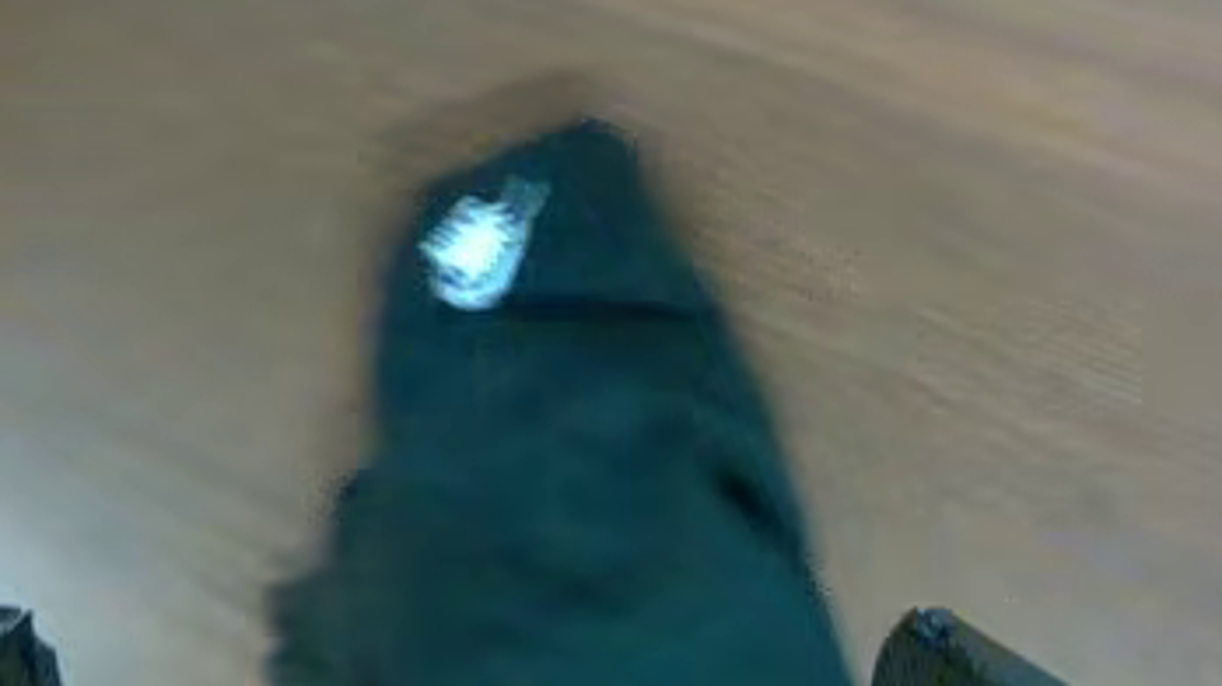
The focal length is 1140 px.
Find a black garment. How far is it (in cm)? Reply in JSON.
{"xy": [558, 673], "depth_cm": 33.5}
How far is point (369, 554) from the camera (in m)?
0.36
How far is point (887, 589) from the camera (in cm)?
37.8
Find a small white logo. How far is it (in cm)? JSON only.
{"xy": [481, 239], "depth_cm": 38.3}
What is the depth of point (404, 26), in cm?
46.5
